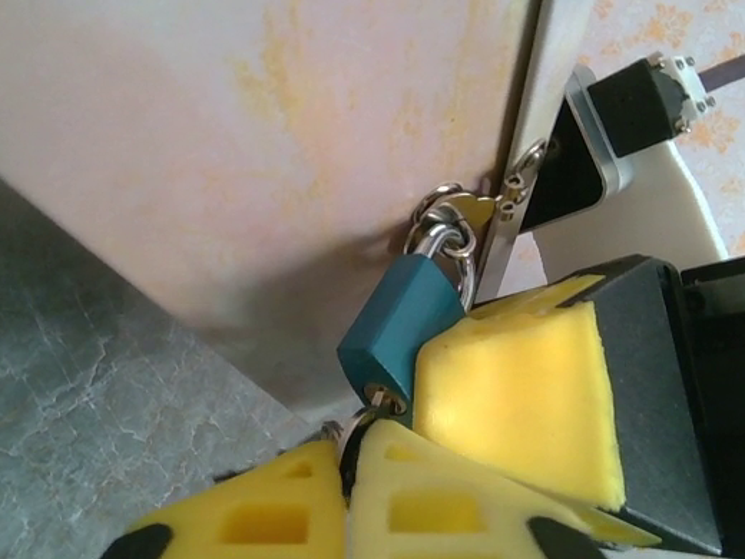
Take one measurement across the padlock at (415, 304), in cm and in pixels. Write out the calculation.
Physical span ≈ 3.8 cm
Opposite edges: (365, 402), (456, 226)
Span in the image = √((456 - 365)² + (402 - 226)²) = 198 px
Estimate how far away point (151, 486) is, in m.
0.214
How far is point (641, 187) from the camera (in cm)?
16.2
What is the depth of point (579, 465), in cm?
9.1
